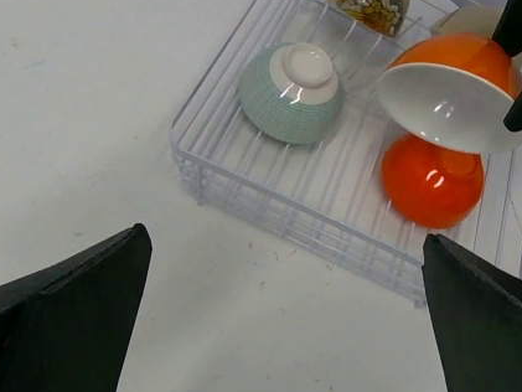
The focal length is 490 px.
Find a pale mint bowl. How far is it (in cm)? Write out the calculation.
Position in the image: (290, 94)
Edges: (238, 93), (342, 93)
Apparent span = 342 - 238 = 104 px
Real span ≈ 10.3 cm
Depth = focal length · real span / apparent span = 490 · 10.3 / 104 = 48.5 cm
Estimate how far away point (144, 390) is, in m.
0.372
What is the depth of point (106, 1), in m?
0.521
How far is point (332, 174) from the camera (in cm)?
51.4
